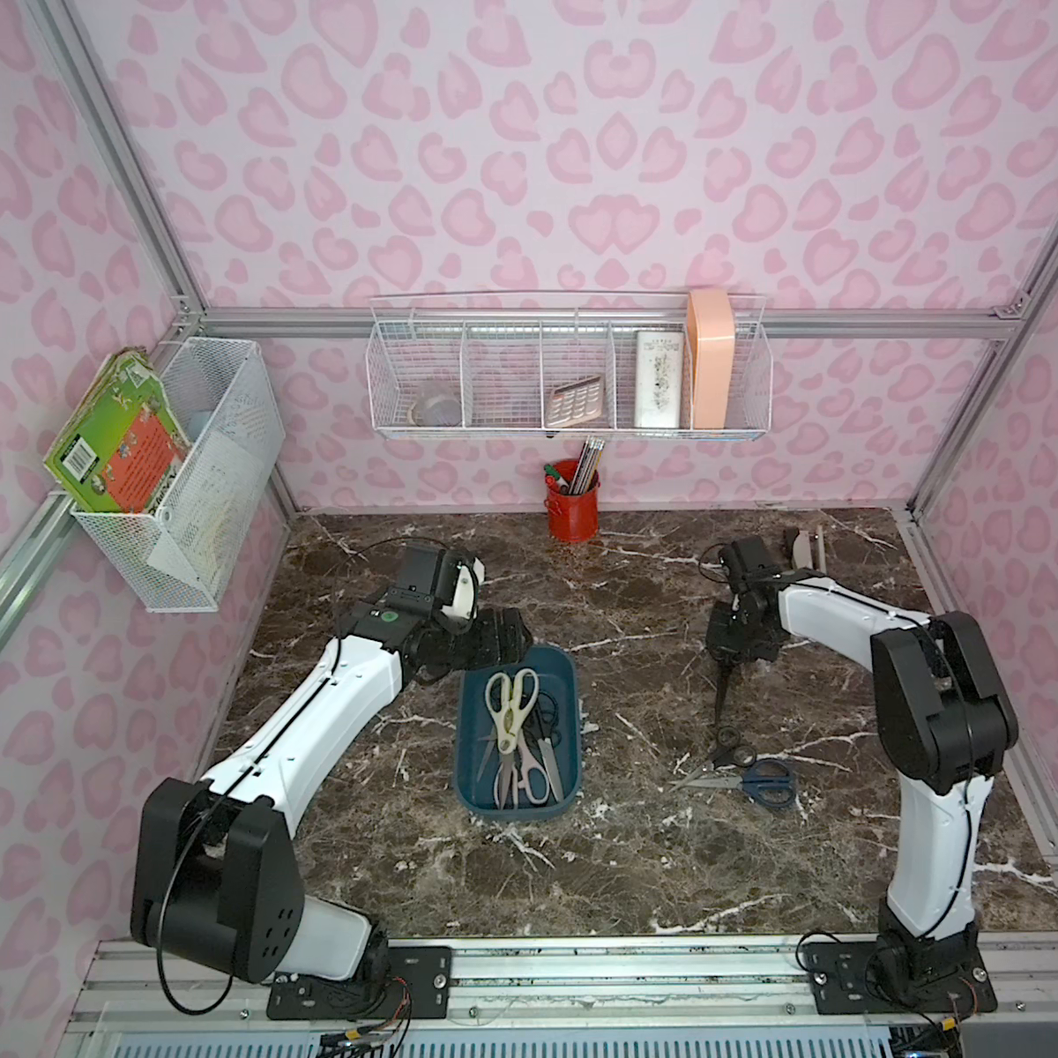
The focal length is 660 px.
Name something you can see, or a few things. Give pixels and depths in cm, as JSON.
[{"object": "clear tape roll", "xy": [432, 411], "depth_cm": 94.5}, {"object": "blue handled scissors", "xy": [730, 765], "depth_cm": 91.8}, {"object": "pink box on shelf", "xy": [711, 329], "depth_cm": 82.6}, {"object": "red pen cup", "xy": [570, 518], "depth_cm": 117.4}, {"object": "small pink calculator", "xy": [574, 403], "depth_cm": 96.1}, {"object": "pens in cup", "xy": [589, 462], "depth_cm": 113.9}]
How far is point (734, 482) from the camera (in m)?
1.239
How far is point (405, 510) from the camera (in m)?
1.254
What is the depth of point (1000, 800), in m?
0.883
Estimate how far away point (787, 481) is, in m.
1.230
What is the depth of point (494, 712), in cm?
94.6
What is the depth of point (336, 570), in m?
1.156
